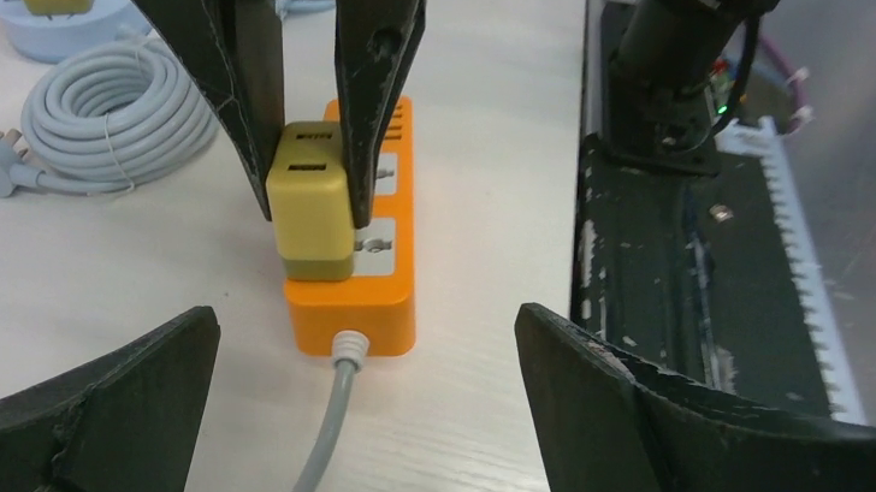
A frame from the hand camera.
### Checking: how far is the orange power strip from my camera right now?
It's roughly 0.182 m from the lens.

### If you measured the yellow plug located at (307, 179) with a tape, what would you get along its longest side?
It's about 0.056 m long.

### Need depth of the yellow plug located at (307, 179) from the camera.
Roughly 0.163 m.

